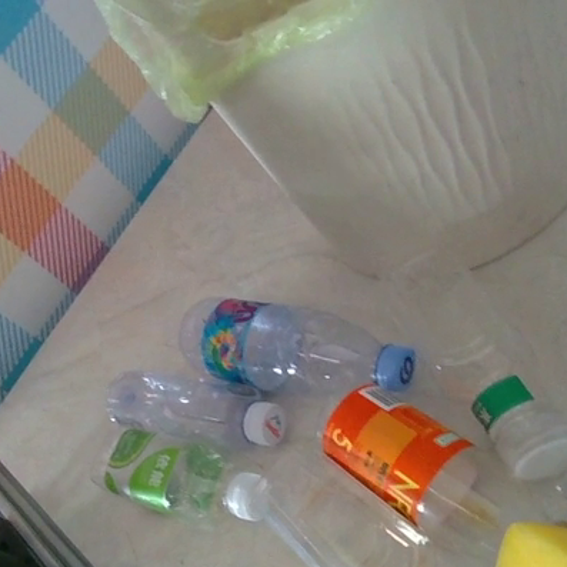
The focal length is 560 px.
If this photo were rotated 90 degrees clockwise, would the green-labelled bottle @ 163,473 end up above or below the white cap @ 263,423? -> above
Turn this photo upside down. Is the gripper then to the left or right of the orange-labelled bottle @ 399,457? -> right
Which way in the image should the green-labelled bottle @ 163,473 be dragged so it ends up nearer the white cap @ 263,423, right or left? -> right
Suppose each object is pasted where the other one was. Is the blue-labelled bottle @ 249,344 now to the left or right of the orange-labelled bottle @ 399,457? -> right
